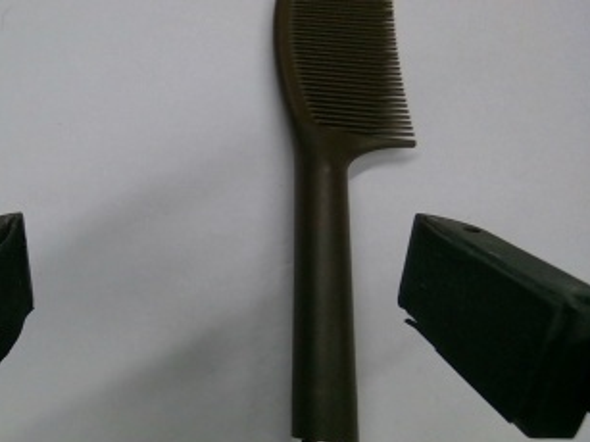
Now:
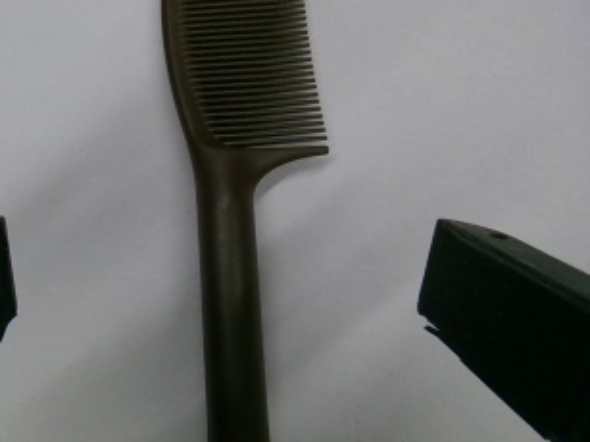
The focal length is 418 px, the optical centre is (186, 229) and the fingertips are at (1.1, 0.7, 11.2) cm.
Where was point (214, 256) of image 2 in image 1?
[311, 214]
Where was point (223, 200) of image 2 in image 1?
[322, 169]
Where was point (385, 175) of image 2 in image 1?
[465, 173]
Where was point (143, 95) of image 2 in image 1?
[250, 88]
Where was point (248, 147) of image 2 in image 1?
[345, 132]
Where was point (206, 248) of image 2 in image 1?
[304, 212]
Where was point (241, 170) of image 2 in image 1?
[337, 145]
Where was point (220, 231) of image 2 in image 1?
[320, 190]
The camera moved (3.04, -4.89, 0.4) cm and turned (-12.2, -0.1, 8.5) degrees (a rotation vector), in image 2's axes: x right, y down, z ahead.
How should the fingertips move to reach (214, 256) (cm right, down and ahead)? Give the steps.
In image 1: (311, 214)
Lens distortion: small
Without the rotation = (311, 214) rotated by (12.2, 0.1, -8.5) degrees = (306, 104)
Disparity in y = 104 - 256 = -152 px
Pixels from centre = 104 - 229 = -125 px
Depth = (focal length * move down - pixels from centre * move ahead) / disparity = (418 * (-4.89) - (-125) * 0.4) / (-152) = (-2044.02 - (-50)) / (-152) = -1994.02 / (-152) = 13.1 cm
Right of the camera = (x - centre x) * depth / focal length = (214 - 186) * 13.1 / 418 = 0.9 cm
Down from the camera = (y - centre y) * depth / focal length = (256 - 229) * 13.1 / 418 = 0.8 cm
Offset = (right, down, depth) - fingertips = (0.9, 0.8, 13.1) - (1.1, 0.7, 11.2) = (-0.2, 0.1, 1.9) cm
Between the fingers? no
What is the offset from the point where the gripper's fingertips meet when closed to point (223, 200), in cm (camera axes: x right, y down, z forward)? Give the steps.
In image 1: (322, 169)
Lens distortion: small
Without the rotation = (322, 169) rotated by (12.2, 0.1, -8.5) degrees = (313, 53)
Disparity in y = 53 - 200 = -147 px
Pixels from centre = 53 - 229 = -176 px
Depth = (focal length * move down - pixels from centre * move ahead) / disparity = (418 * (-4.89) - (-176) * 0.4) / (-147) = (-2044.02 - (-70.4)) / (-147) = -1973.62 / (-147) = 13.4 cm
Right of the camera = (x - centre x) * depth / focal length = (223 - 186) * 13.4 / 418 = 1.2 cm
Down from the camera = (y - centre y) * depth / focal length = (200 - 229) * 13.4 / 418 = -0.9 cm
Offset = (right, down, depth) - fingertips = (1.2, -0.9, 13.4) - (1.1, 0.7, 11.2) = (0.1, -1.6, 2.2) cm
Between the fingers? no
